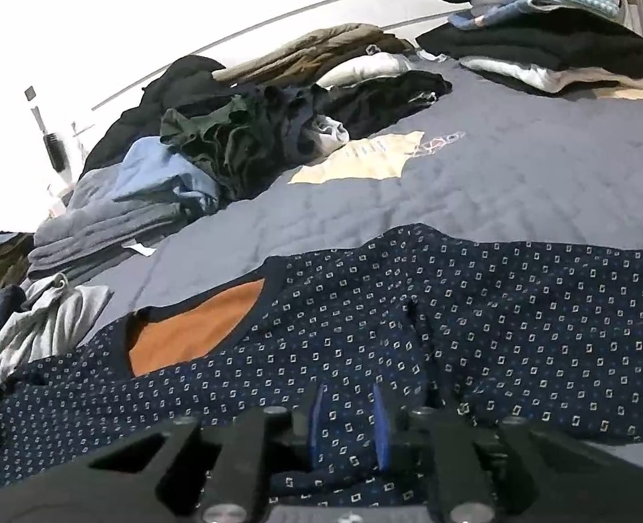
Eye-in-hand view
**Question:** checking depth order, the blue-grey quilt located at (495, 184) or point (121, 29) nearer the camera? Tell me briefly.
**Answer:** The blue-grey quilt located at (495, 184).

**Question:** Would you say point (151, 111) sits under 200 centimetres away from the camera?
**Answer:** Yes.

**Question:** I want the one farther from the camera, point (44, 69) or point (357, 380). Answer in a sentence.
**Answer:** That would be point (44, 69).

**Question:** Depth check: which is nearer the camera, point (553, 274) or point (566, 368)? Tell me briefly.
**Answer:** Point (566, 368), it seems.

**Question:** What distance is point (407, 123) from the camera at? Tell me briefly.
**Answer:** Approximately 71.6 centimetres.

